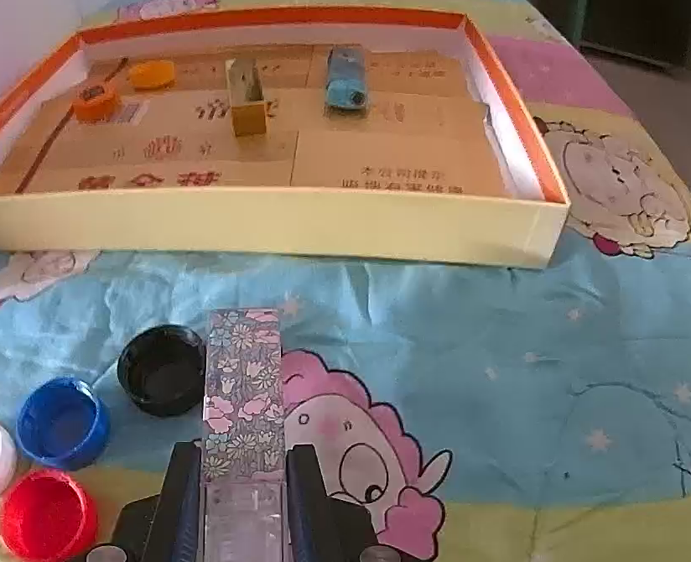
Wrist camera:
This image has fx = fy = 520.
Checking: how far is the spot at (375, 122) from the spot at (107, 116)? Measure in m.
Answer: 0.159 m.
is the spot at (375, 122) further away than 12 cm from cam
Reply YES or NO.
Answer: YES.
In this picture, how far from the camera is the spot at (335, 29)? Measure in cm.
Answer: 34.7 cm.
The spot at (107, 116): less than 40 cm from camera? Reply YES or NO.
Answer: YES.
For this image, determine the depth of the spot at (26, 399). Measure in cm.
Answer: 15.6 cm.
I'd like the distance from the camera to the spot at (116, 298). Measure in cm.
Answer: 18.7 cm.
